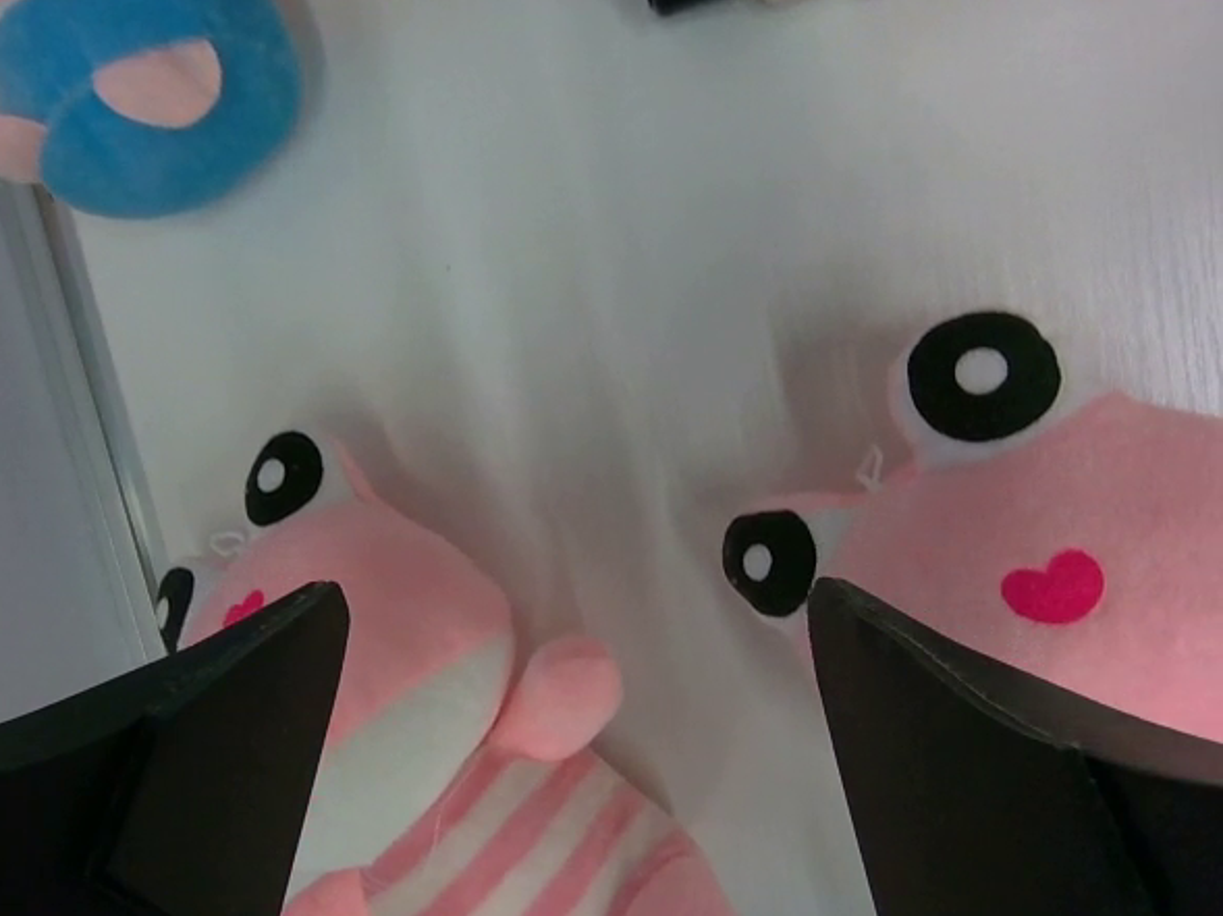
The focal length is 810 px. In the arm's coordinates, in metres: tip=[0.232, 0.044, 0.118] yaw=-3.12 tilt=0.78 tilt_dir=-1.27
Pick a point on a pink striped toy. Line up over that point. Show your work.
Pink striped toy: pixel (472, 838)
Where the gripper would land: (668, 518)
Error right in the picture ~ -0.041 m
Error up in the picture ~ -0.078 m
Picture right, in the arm's axes = (cos(yaw), sin(yaw)) = (cos(-3.12), sin(-3.12)) = (-1.000, -0.022)
Picture up, in the arm's axes = (-sin(yaw), cos(yaw)) = (0.022, -1.000)
Move = error right * picture right + error up * picture up = -0.041 * (-1.000, -0.022) + (-0.078) * (0.022, -1.000) = (0.039, 0.079) m
Target = tip + move = (0.232, 0.044) + (0.039, 0.079) = (0.271, 0.123) m
Distance to move = sqrt(0.039**2 + 0.079**2) = 0.088 m
Lined up already (within 0.02 m)? 0.088 >= 0.02, so no
